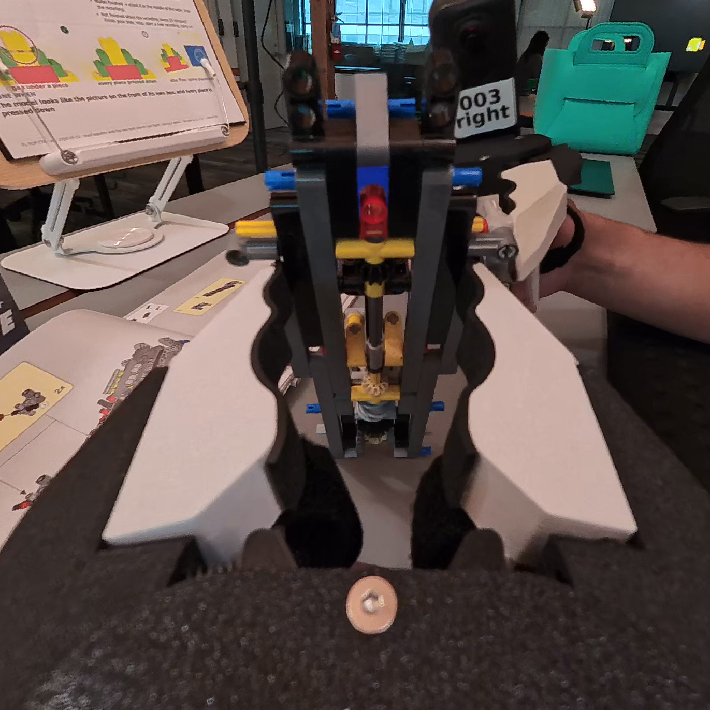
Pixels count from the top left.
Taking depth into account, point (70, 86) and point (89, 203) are 2524 millimetres apart.
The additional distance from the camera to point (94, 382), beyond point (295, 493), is 225 millimetres.
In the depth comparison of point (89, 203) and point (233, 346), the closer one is point (233, 346).
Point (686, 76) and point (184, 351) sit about 6630 millimetres from each other.
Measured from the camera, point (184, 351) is 99 millimetres away.
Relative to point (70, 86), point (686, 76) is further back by 3966 millimetres.
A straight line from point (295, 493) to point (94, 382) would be 283 millimetres long.
